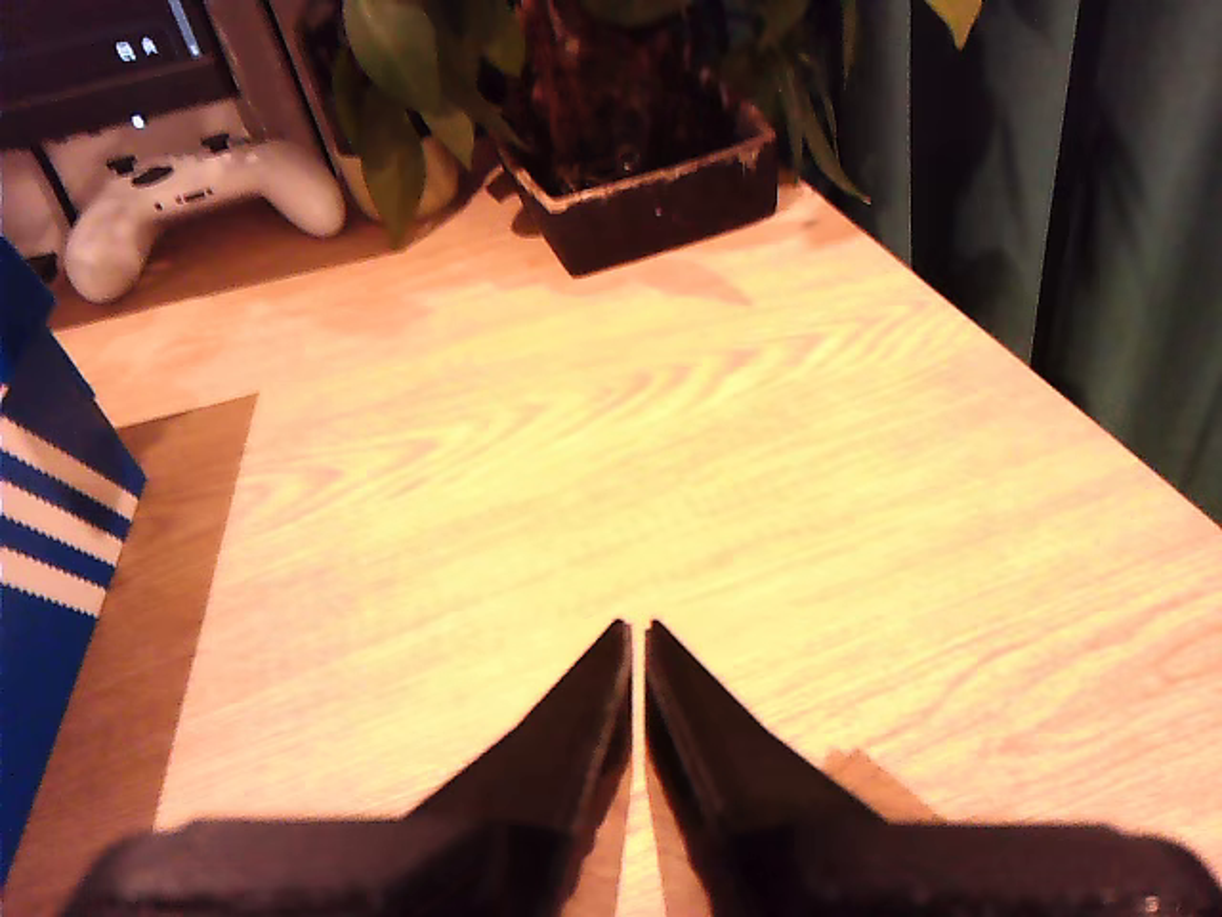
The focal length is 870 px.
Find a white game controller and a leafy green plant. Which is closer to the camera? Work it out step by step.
White game controller: at (111, 237), depth ~ 49.9 cm
Leafy green plant: at (405, 77), depth ~ 38.8 cm
Compare the depths: 38.8 < 49.9
Closer: leafy green plant
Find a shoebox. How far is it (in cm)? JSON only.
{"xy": [69, 478], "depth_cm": 31.8}
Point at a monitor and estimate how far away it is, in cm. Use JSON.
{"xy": [86, 65], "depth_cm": 37.0}
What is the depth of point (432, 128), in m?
0.47
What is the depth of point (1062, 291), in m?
0.72
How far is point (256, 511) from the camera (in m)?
0.35
